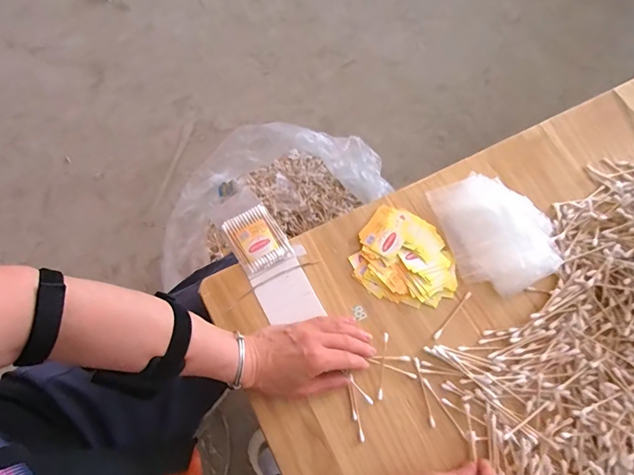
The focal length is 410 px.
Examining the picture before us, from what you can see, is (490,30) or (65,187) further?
(490,30)

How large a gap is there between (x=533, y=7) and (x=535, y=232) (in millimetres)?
1204

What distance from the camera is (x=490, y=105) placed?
130.4 cm

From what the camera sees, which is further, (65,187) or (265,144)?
(65,187)

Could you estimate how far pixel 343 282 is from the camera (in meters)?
0.496

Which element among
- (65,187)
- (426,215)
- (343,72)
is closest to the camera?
(426,215)

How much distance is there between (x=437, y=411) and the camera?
18.14 inches

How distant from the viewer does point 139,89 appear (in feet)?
4.503

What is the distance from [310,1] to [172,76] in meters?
0.541

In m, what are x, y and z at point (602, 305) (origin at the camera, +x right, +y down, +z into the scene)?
(0.315, 0.077, 0.513)

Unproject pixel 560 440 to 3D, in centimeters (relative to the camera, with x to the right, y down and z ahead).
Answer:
(24.1, 20.6, 45.2)

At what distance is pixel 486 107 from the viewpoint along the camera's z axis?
1301 millimetres

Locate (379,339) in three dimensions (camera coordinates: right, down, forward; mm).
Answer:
(67, 116, 479)

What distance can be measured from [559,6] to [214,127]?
1.125m

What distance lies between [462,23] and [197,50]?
0.867m

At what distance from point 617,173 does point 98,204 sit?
1123 millimetres

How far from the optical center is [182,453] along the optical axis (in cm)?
44.3

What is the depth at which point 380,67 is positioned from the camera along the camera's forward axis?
4.274ft

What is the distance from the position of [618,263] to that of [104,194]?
113.1 cm

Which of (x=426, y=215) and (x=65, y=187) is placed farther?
(x=65, y=187)

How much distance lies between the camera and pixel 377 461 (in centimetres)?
43.7

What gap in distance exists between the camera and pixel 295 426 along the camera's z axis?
1.440 feet

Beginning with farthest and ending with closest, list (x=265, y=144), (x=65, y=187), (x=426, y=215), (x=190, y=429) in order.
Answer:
(x=65, y=187), (x=265, y=144), (x=426, y=215), (x=190, y=429)
